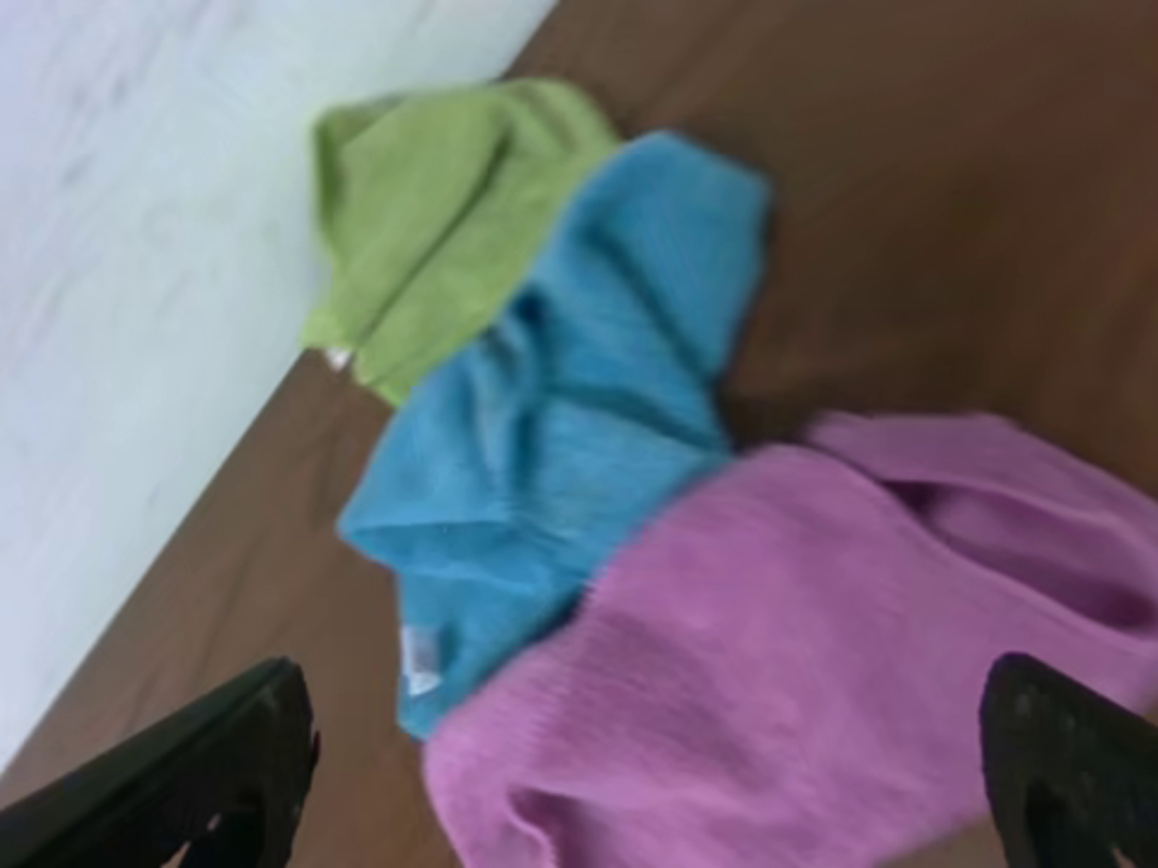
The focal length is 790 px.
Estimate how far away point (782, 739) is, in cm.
21.6
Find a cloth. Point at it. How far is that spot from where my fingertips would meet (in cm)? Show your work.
Where the fingertips would meet: pixel (632, 718), depth ≈ 9.5 cm
Cloth: pixel (553, 435), depth ≈ 25.7 cm
Ahead = object depth - fingertip depth = 25.7 - 9.5 = 16.2 cm
Right of the fingertips ≈ -2.6 cm
Down from the fingertips ≈ -3.3 cm
Distance = sqrt(ahead^2 + right^2 + down^2) = sqrt(16.2^2 + (-2.6)^2 + (-3.3)^2) = 16.7 cm
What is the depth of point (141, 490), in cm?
45.9
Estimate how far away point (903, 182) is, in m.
0.260
